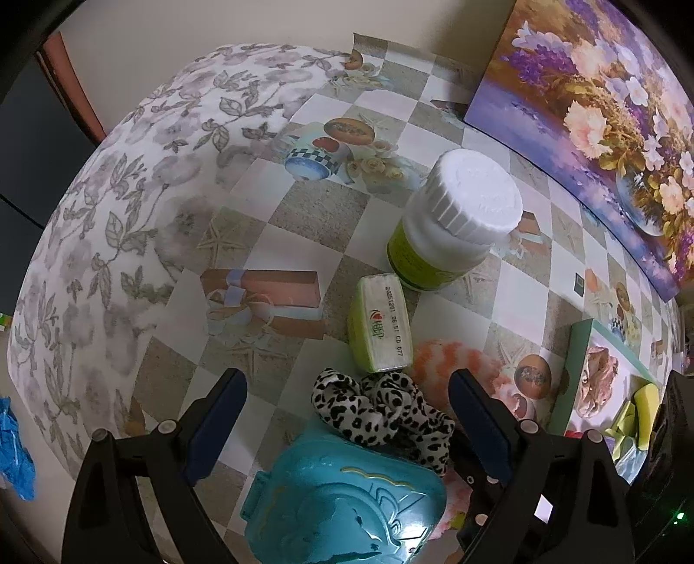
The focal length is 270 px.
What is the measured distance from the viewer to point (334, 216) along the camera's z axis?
20.8cm

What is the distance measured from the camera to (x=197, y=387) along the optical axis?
16.7 cm

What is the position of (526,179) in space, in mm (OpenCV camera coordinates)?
(219, -143, 244)

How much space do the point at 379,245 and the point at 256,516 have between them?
0.195 meters

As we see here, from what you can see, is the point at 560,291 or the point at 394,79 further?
the point at 394,79

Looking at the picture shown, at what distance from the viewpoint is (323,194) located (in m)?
0.213

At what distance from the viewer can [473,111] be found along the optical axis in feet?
0.784

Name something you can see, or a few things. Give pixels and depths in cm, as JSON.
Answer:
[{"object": "leopard-print fabric", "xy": [385, 411], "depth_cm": 11.5}, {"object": "turquoise plastic case", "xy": [347, 508], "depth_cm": 8.1}, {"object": "checkered desk", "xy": [303, 216], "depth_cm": 20.6}, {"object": "green tissue pack", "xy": [381, 323], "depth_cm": 12.6}, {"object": "white-capped bottle", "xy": [456, 221], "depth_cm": 10.9}]

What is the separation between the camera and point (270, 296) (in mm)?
188

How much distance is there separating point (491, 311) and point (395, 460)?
6.08 inches

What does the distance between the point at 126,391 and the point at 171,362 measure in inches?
2.39

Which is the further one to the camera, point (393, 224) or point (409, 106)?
point (409, 106)

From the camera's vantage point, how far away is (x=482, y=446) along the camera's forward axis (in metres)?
0.076

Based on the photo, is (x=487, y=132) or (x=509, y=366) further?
(x=487, y=132)

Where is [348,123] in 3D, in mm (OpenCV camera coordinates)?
(3, -185, 238)

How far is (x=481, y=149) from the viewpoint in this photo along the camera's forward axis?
0.248 metres

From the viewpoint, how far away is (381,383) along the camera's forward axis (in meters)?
0.126

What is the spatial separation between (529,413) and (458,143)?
0.289 metres
